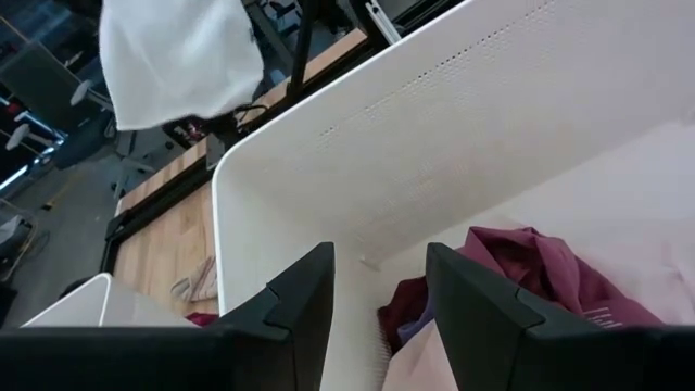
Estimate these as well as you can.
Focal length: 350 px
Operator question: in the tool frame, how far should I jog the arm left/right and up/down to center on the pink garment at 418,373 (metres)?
Right by 0.04 m; down by 0.14 m
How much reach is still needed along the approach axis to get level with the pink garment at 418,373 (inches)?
4 in
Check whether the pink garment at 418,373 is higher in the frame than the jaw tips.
No
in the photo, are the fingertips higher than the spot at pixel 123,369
Yes
